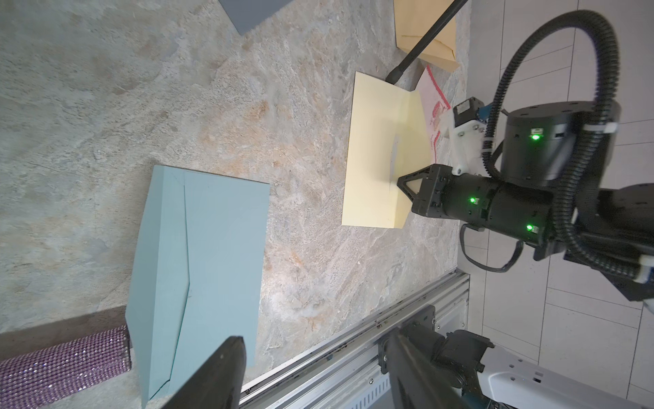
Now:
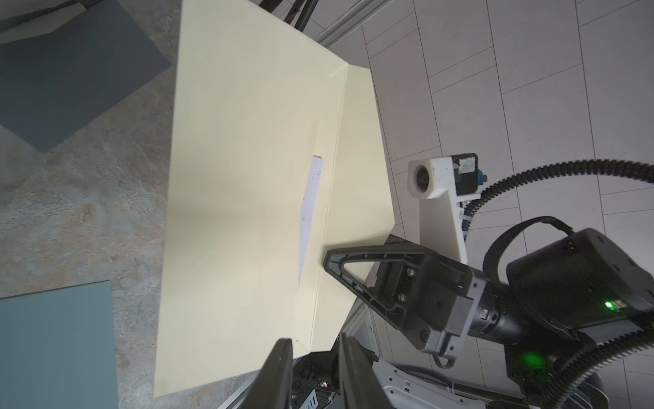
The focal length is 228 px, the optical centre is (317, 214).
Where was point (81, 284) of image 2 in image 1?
[249, 180]
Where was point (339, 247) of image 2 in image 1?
moved
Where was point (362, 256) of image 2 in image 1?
moved
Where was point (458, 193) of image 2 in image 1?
moved
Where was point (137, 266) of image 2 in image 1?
[291, 178]
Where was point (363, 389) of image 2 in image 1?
on the gripper
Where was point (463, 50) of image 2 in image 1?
out of view
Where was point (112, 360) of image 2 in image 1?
[260, 260]
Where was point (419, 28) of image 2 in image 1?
out of view
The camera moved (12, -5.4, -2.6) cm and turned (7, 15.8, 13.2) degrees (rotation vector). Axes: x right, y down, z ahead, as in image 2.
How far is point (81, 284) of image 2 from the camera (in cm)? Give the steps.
In image 1: (249, 180)
Lens distortion: small
With the camera's turn undone = (249, 180) rotated by (-7, -15.8, -13.2) degrees = (170, 232)
Disparity in x = 170 - 81 = 89 px
Pixels from centre = 170 - 317 = -147 px
Depth = (focal length × move right - pixels from centre × move ahead) / disparity = (228 × 12 - (-147) × (-2.6)) / 89 = (2736 - 382.2) / 89 = 2353.8 / 89 = 26.4 cm
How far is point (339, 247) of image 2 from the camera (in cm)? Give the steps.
In image 1: it moved, so can't triangulate
Depth by eye ≈ 19.9 cm
